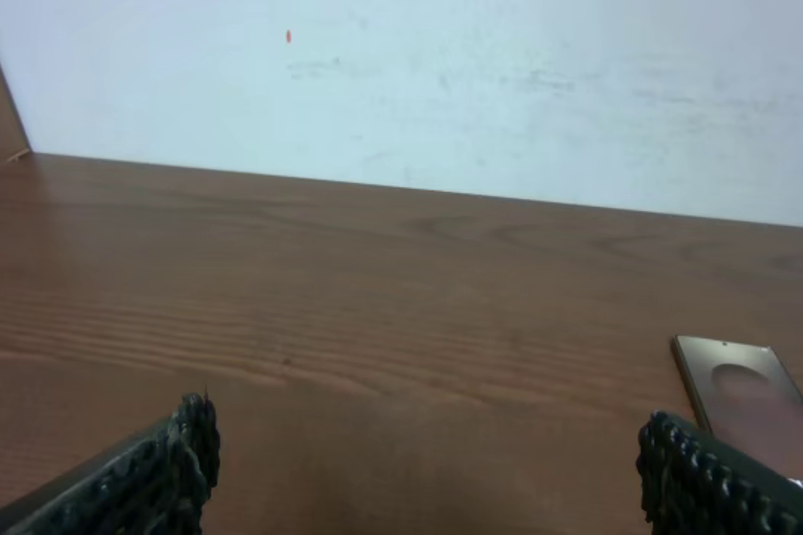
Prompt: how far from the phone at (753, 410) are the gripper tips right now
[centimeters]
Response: 31.8

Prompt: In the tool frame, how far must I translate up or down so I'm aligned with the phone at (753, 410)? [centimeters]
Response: down: 15.6

